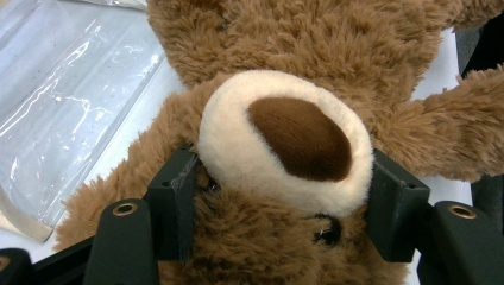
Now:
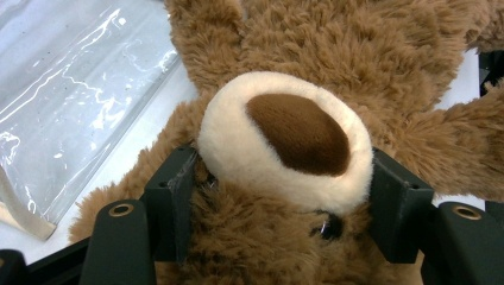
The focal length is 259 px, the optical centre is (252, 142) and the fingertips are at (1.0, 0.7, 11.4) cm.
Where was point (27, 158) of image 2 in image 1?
[25, 169]
